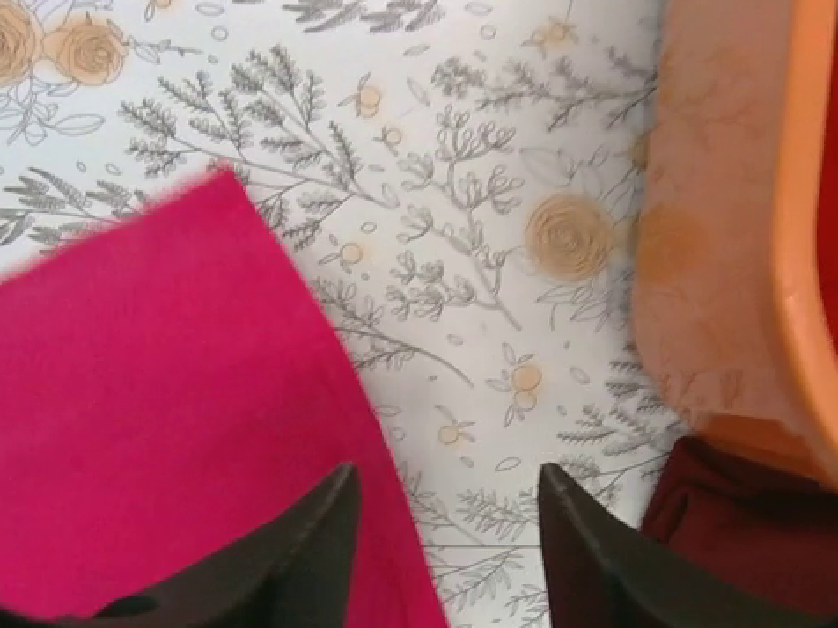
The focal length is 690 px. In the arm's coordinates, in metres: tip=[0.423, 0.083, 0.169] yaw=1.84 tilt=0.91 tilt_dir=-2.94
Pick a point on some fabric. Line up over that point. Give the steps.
Fabric: pixel (122, 408)
Spot straight below the gripper: (424, 447)
Error right in the picture ≈ -0.122 m
Error up in the picture ≈ 0.017 m
Picture right, in the arm's axes = (cos(yaw), sin(yaw)) = (cos(1.84), sin(1.84)) = (-0.266, 0.964)
Picture up, in the arm's axes = (-sin(yaw), cos(yaw)) = (-0.964, -0.266)
Move = error right × picture right + error up × picture up = -0.122 × (-0.266, 0.964) + 0.017 × (-0.964, -0.266) = (0.016, -0.122) m
Goal = tip + move = (0.423, 0.083) + (0.016, -0.122) = (0.439, -0.039) m
Length of the move = √(0.016² + (-0.122)²) = 0.123 m
Lined up before moving (within 0.02 m)? 0.123 ≥ 0.02, so no
